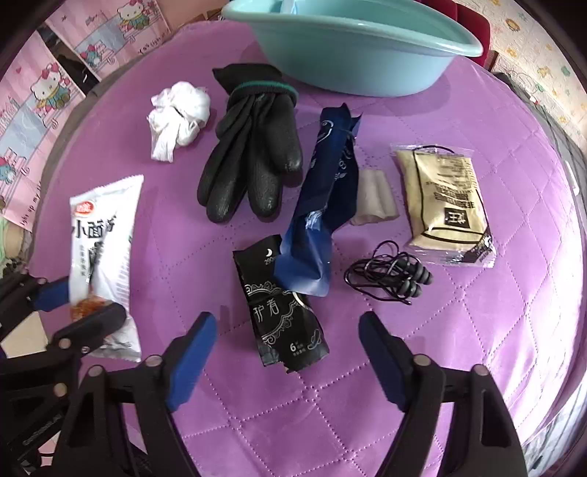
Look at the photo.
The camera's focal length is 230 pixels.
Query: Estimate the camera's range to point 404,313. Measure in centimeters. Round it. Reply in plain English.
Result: The z-distance from the camera to point 404,313 is 13 cm.
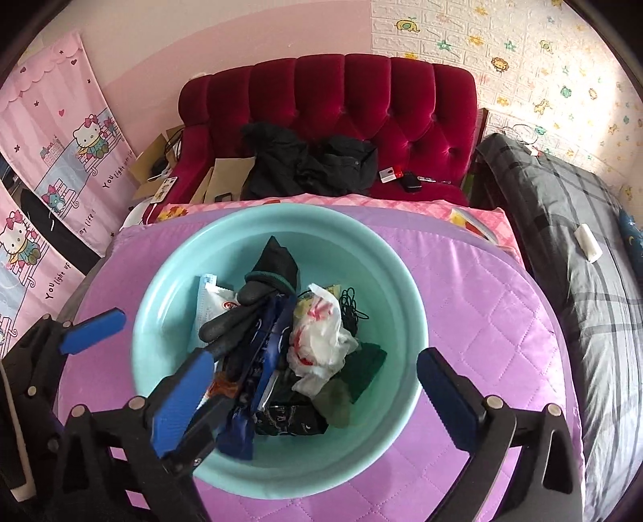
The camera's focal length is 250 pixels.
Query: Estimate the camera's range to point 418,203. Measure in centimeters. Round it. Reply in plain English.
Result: The z-distance from the camera to point 418,203 is 39 cm.
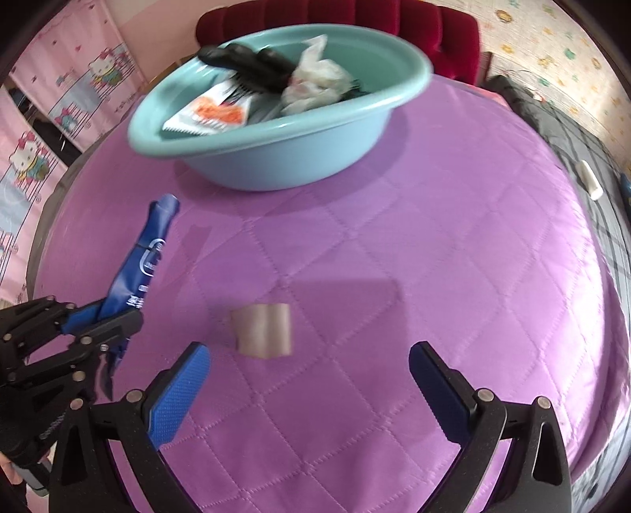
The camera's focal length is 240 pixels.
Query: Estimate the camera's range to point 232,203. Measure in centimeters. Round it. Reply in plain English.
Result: The z-distance from the camera to point 232,203 is 21 cm.
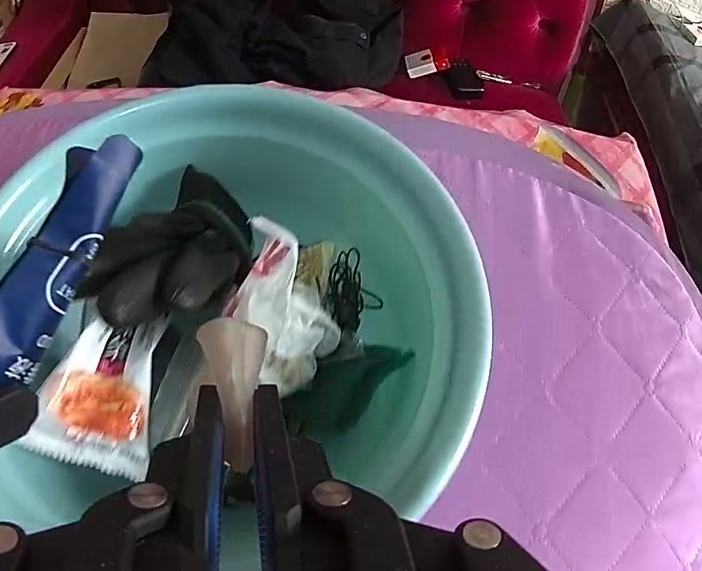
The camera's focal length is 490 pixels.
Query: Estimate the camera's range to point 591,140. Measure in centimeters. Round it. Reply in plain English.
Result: The z-distance from the camera to point 591,140 is 42 cm.
